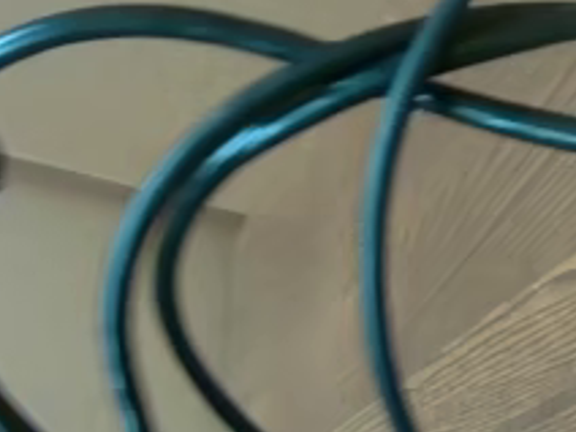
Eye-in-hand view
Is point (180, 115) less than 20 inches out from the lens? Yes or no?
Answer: No.
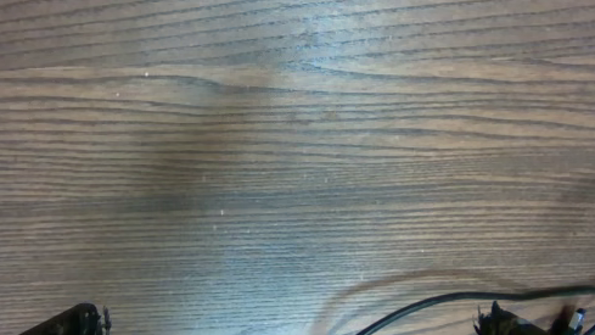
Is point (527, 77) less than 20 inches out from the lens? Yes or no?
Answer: Yes.
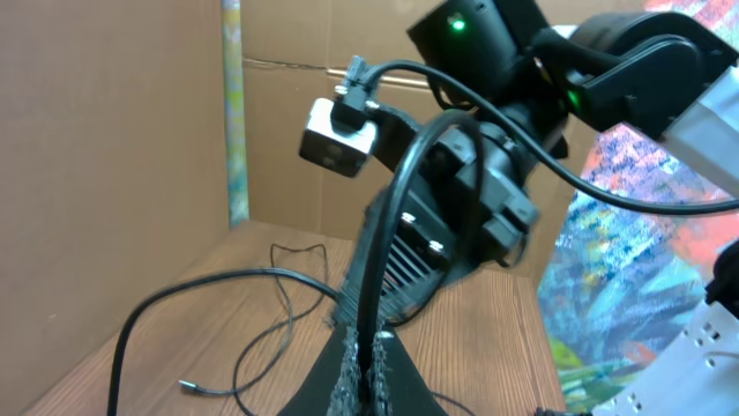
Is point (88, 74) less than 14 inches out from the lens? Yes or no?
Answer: No.
